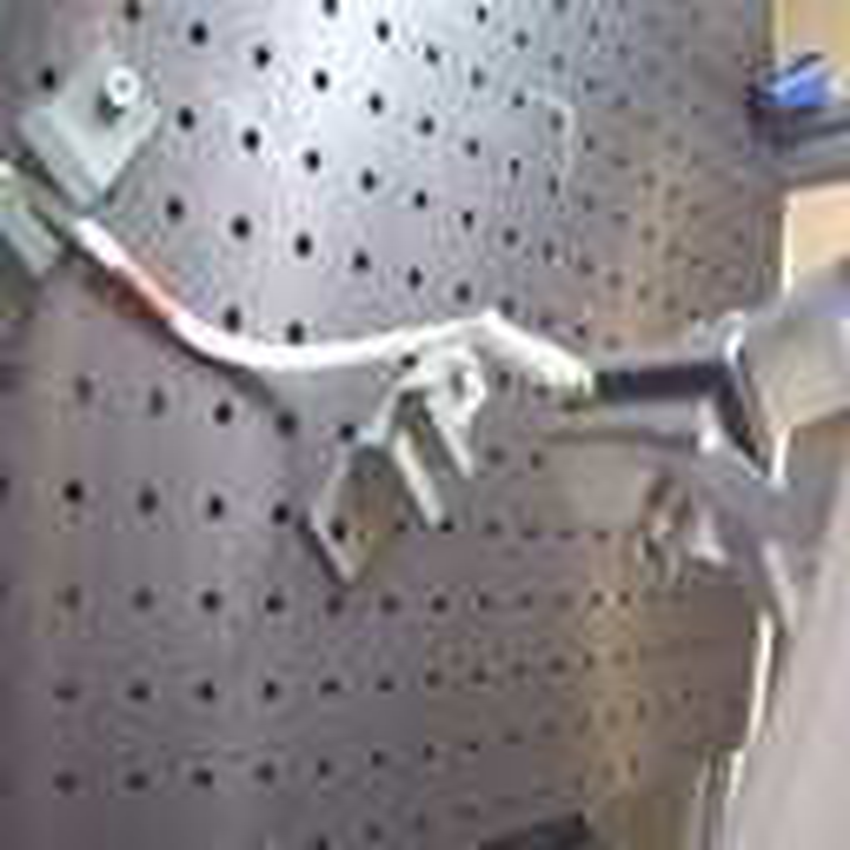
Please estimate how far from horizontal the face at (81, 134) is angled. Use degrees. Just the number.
1
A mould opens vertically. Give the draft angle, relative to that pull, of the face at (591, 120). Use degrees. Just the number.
90
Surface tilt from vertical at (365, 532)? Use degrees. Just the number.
88
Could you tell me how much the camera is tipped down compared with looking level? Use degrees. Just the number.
55
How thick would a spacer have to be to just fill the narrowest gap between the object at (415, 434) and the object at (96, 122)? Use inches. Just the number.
4.1
